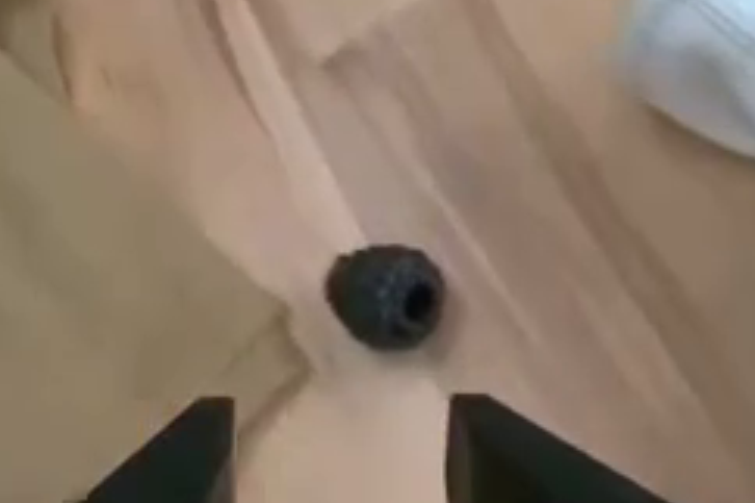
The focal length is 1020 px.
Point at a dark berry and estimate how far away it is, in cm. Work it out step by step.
Position in the image: (385, 301)
Edge pixels: (326, 298), (444, 298)
Size in the image = 444 − 326 = 118 px
True size ≈ 2.5 cm
Distance from the camera = focal length × true size ÷ size in the image = 1020 × 2.5 ÷ 118 = 21.6 cm
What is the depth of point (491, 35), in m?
0.246
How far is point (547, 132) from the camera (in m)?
0.230
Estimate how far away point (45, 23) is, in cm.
30.2
